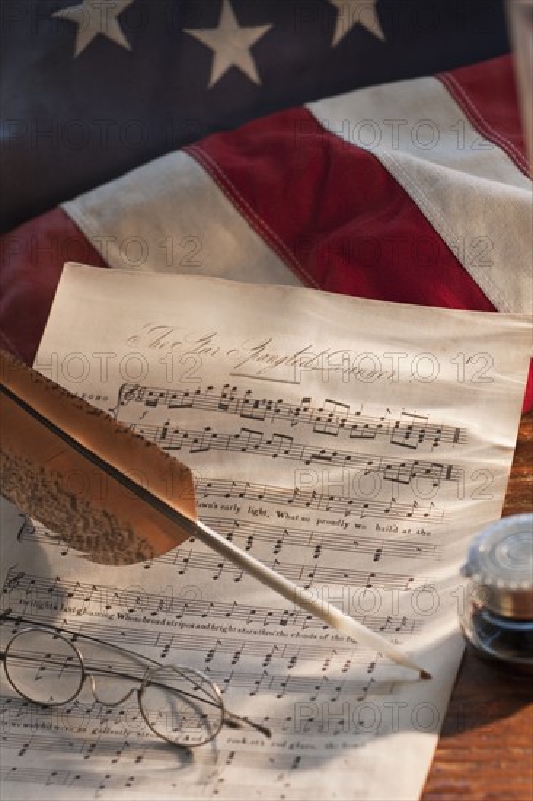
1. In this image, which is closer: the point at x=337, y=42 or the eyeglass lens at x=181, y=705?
eyeglass lens at x=181, y=705
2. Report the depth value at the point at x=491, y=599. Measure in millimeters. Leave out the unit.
824
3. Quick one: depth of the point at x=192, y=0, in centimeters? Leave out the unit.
122.2
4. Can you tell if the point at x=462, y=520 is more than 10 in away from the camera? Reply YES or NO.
YES
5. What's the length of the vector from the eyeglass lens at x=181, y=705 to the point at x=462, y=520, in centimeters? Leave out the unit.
16.1
